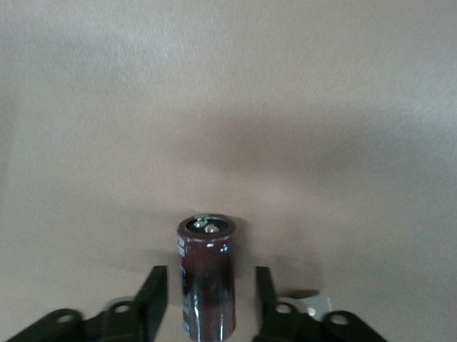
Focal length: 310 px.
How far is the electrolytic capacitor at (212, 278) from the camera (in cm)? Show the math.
Actual size ≈ 2.6 cm
Endpoints: (182, 279), (234, 278)
Size in the image = √((234 − 182)² + (279 − 278)²) = 52 px
Depth = focal length × actual size / size in the image = 310 × 2.6 / 52 = 15.5 cm
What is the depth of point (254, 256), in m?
0.173
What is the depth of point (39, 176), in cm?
16.9
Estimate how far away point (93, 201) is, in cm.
17.1
